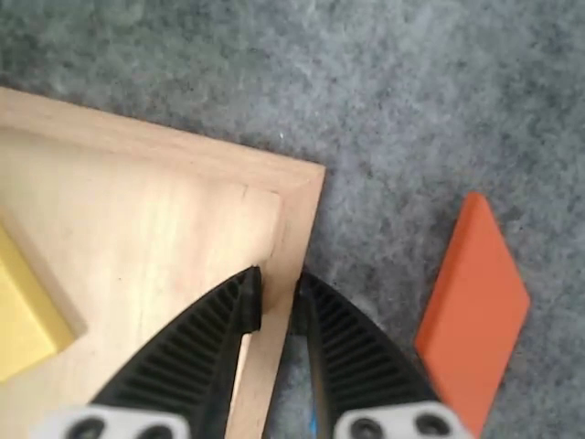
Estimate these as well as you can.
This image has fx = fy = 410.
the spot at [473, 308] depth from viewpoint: 12 centimeters
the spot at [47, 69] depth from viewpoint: 11 centimeters
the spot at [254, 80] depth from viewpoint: 12 centimeters
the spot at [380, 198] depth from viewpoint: 12 centimeters
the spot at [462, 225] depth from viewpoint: 12 centimeters
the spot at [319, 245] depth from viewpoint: 12 centimeters
